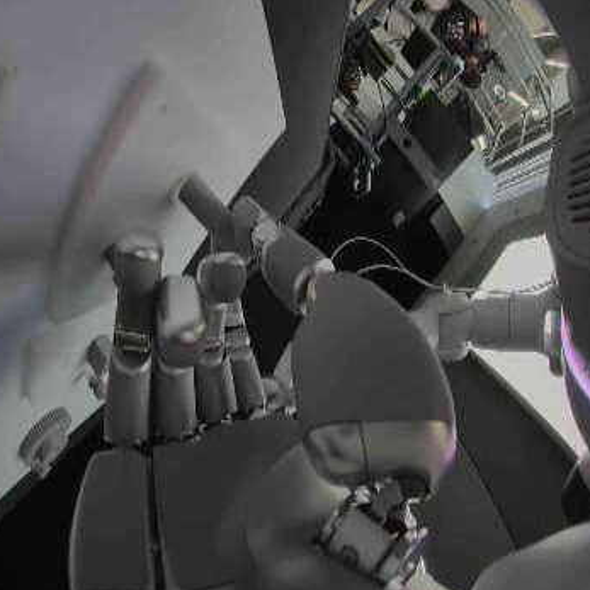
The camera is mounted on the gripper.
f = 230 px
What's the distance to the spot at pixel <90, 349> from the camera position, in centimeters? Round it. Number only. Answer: 12
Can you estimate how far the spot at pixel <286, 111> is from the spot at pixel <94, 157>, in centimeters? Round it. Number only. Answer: 17
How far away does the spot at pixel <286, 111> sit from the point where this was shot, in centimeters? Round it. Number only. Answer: 18
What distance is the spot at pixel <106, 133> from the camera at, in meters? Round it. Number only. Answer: 0.06
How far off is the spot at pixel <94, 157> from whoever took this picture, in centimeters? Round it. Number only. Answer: 6
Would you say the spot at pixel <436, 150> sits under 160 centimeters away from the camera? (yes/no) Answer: Yes
